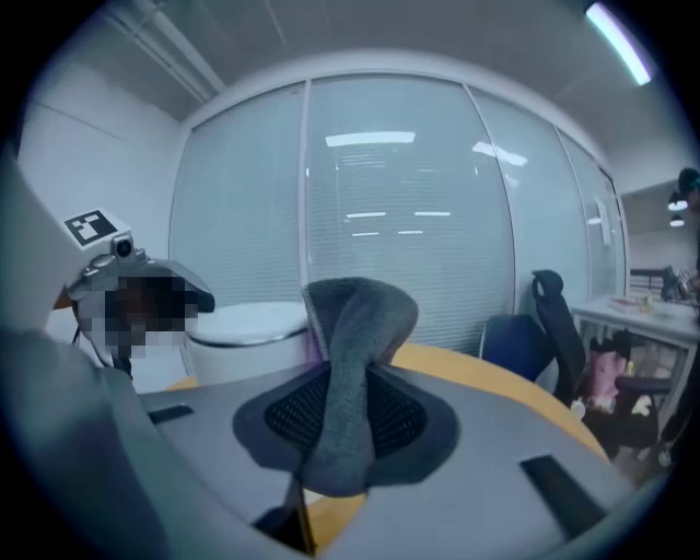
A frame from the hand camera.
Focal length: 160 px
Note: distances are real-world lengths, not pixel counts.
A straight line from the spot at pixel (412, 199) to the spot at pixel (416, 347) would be 65.2 cm long.
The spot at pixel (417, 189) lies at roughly 69.0 cm from the camera.
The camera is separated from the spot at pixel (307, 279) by 74.5 cm.
